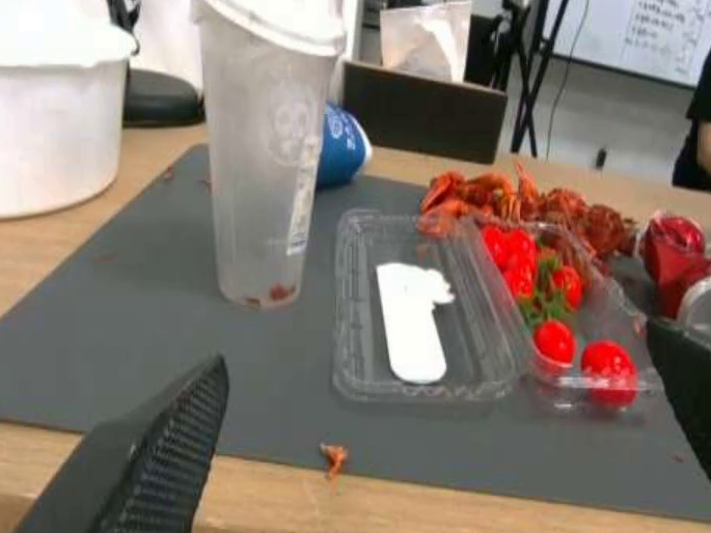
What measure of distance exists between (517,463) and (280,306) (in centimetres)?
17.1

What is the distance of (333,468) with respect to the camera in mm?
231

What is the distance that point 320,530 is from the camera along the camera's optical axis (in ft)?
0.681

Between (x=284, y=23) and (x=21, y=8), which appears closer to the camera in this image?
(x=284, y=23)

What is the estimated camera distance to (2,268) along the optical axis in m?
0.339

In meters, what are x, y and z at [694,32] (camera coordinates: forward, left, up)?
(2.337, -1.626, 0.842)

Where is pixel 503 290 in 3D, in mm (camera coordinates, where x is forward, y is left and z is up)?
(330, -99, -12)

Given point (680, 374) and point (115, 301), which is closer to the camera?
point (680, 374)

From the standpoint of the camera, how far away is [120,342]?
28.9 centimetres

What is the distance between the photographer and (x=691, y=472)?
0.263 metres

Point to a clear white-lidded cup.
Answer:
(263, 139)

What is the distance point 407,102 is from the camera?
694mm

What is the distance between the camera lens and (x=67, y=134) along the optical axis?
391 millimetres

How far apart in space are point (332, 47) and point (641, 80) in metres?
2.664

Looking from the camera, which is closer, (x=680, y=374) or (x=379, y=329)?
(x=680, y=374)

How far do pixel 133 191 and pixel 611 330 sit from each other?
16.01 inches

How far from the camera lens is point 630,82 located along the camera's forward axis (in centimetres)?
259.3

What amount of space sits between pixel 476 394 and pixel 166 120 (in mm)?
500
